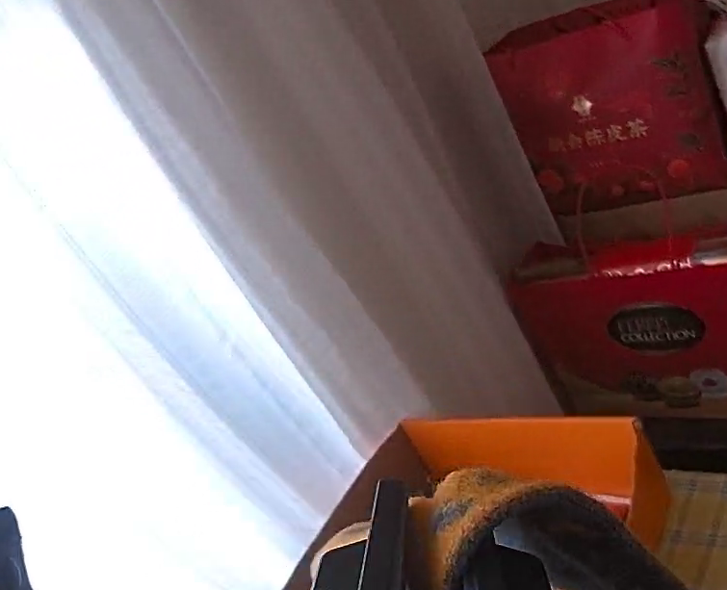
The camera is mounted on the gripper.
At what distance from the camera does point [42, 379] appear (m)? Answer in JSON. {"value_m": 0.435}
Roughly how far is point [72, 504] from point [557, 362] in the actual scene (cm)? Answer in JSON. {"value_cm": 57.3}
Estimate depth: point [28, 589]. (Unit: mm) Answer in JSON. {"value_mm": 163}
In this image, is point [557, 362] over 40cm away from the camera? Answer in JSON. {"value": true}
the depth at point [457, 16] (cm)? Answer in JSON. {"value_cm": 59.4}
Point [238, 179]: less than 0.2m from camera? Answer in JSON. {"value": false}
